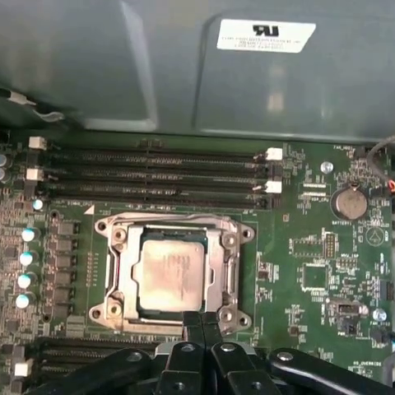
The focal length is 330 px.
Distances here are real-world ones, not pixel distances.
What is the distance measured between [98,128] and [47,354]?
14.7cm

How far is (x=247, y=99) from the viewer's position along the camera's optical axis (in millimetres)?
163

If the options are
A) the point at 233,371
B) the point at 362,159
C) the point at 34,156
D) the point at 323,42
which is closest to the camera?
the point at 233,371

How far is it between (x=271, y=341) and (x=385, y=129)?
5.80 inches

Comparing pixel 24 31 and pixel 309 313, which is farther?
pixel 309 313

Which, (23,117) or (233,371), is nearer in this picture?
(233,371)

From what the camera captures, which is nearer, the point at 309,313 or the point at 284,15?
the point at 284,15

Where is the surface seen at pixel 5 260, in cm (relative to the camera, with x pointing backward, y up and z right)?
(-20.3, -4.1, -12.4)

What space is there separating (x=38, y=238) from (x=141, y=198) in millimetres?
71

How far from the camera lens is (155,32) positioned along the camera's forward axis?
110 millimetres

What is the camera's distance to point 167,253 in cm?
20.1

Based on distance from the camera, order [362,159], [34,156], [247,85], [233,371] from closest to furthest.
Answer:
1. [233,371]
2. [247,85]
3. [34,156]
4. [362,159]

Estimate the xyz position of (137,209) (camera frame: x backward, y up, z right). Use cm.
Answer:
(-21.1, -0.8, -4.0)

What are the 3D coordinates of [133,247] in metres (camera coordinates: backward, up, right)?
(-0.202, -0.031, -0.040)

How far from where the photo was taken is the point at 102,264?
0.676 feet

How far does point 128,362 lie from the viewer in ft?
0.331

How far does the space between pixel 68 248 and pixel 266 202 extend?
5.02 inches

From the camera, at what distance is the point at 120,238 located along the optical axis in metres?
0.202

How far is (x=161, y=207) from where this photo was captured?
0.696 ft

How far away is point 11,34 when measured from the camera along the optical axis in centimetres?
11.8

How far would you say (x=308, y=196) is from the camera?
0.718 ft

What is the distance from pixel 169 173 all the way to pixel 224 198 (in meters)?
0.039

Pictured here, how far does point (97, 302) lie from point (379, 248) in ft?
0.610
